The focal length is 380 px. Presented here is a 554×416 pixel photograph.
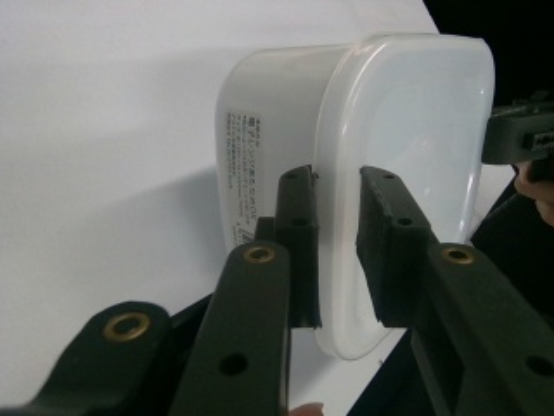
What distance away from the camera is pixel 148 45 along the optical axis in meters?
0.198

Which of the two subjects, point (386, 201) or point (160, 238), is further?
point (160, 238)

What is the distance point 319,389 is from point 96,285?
0.118 metres

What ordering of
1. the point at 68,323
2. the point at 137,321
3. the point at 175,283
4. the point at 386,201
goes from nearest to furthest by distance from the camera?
the point at 137,321 → the point at 386,201 → the point at 68,323 → the point at 175,283

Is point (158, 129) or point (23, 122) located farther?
point (158, 129)

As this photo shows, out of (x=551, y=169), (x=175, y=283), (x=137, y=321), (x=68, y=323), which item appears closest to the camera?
(x=137, y=321)

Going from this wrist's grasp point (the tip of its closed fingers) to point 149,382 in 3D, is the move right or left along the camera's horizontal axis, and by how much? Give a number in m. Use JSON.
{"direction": "left", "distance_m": 0.033}

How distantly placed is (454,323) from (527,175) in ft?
0.720

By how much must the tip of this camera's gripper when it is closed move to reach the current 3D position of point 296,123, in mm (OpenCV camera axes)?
(-8, -24, 20)

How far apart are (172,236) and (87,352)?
0.387 feet

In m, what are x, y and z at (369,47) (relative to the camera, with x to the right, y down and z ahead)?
(0.029, -0.050, 0.114)

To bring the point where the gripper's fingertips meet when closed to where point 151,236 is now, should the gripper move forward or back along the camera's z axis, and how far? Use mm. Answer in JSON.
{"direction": "forward", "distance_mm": 60}

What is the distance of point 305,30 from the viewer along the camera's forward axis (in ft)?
0.965

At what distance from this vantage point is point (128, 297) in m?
0.153

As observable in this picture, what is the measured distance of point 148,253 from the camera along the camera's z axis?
0.537 ft

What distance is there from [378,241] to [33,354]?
11.9cm

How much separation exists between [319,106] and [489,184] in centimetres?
39.5

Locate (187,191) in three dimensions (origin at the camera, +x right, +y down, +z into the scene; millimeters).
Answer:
(-42, -8, 185)

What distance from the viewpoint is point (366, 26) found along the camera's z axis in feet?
1.191

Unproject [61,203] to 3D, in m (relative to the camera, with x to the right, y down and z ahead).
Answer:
(-0.081, -0.002, 0.150)

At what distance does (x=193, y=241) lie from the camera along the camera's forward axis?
0.178 meters

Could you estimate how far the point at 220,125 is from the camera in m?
0.164

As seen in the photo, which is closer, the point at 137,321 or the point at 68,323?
the point at 137,321

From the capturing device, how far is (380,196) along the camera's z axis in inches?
3.59

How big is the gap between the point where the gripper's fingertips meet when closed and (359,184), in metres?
0.018

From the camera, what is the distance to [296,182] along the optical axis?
0.103 metres

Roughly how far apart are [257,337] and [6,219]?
12.3 cm
